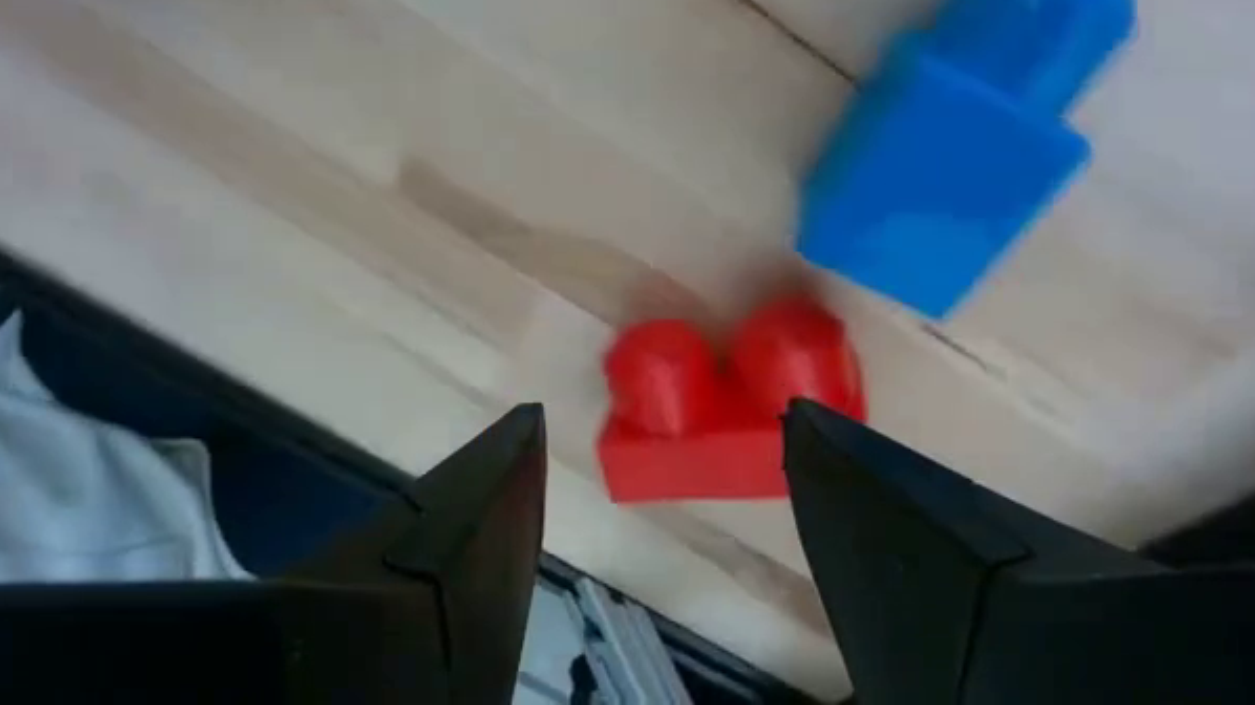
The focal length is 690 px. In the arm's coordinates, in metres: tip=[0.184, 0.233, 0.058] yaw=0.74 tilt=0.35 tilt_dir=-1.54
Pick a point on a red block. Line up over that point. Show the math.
Red block: pixel (689, 441)
Spot straight below the gripper: (724, 246)
Gap right in the image ≈ -0.002 m
Gap up in the image ≈ -0.035 m
Image right, in the arm's axes = (cos(yaw), sin(yaw)) = (cos(0.74), sin(0.74)) = (0.738, 0.674)
Image up, in the arm's axes = (-sin(yaw), cos(yaw)) = (-0.674, 0.738)
Move = gap right · image right + gap up · image up = -0.002 · (0.738, 0.674) + (-0.035) · (-0.674, 0.738) = (0.022, -0.027) m
New position = tip + move = (0.184, 0.233) + (0.022, -0.027) = (0.206, 0.206) m
Distance to move = √(0.022² + (-0.027)²) = 0.035 m
Already lined up (within 0.02 m)? 0.035 ≥ 0.02, so no
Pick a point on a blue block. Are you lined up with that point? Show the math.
Blue block: pixel (949, 158)
Spot straight below the gripper: (724, 246)
Gap right in the image ≈ 0.036 m
Gap up in the image ≈ 0.036 m
Image right, in the arm's axes = (cos(yaw), sin(yaw)) = (cos(0.74), sin(0.74)) = (0.738, 0.674)
Image up, in the arm's axes = (-sin(yaw), cos(yaw)) = (-0.674, 0.738)
Move = gap right · image right + gap up · image up = 0.036 · (0.738, 0.674) + 0.036 · (-0.674, 0.738) = (0.002, 0.051) m
New position = tip + move = (0.184, 0.233) + (0.002, 0.051) = (0.186, 0.284) m
Distance to move = √(0.002² + 0.051²) = 0.051 m
Lined up (within 0.02 m)? 0.051 ≥ 0.02, so no
